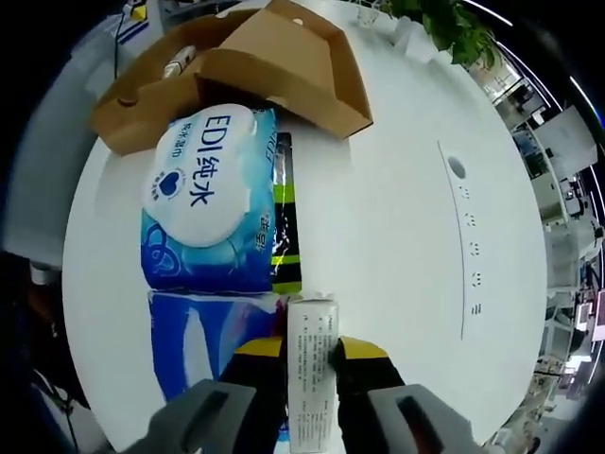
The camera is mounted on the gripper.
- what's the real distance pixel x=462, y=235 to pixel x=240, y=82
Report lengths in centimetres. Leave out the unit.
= 29.6
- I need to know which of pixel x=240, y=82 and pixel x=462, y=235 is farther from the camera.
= pixel x=462, y=235
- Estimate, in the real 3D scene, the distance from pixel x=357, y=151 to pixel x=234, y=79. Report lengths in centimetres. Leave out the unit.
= 14.7
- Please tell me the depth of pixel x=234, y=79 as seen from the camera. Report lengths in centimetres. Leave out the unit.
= 10.2
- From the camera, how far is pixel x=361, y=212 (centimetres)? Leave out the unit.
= 18.7
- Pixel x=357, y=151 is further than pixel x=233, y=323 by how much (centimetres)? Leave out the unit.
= 10.3
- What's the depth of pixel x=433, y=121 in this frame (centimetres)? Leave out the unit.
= 24.8
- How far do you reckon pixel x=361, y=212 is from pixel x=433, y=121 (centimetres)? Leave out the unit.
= 25.1
